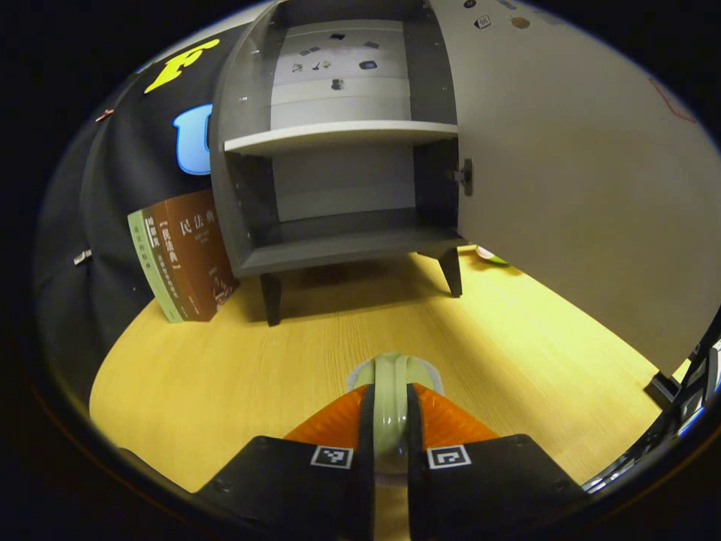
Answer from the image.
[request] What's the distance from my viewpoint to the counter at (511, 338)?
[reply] Roughly 30.0 cm
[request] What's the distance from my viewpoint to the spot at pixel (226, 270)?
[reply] Roughly 50.7 cm
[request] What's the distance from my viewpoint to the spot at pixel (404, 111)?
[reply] Roughly 48.6 cm
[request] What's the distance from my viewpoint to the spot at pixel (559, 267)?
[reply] Roughly 16.7 cm
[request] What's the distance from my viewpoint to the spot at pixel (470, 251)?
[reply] Roughly 59.8 cm
